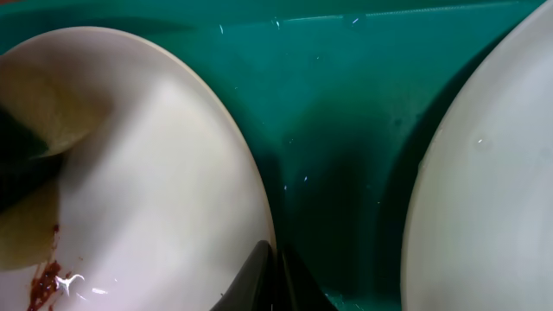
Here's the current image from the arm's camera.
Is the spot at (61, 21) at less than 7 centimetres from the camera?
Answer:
no
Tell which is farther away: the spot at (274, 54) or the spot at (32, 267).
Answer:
spot at (32, 267)
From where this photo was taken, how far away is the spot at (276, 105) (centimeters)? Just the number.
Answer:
11.4
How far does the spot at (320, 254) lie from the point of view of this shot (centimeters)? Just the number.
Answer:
10.8
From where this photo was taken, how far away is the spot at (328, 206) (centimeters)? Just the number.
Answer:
10.8
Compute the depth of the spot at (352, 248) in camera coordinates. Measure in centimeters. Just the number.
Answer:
10.5
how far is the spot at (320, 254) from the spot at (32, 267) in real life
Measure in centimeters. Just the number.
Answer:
14.1
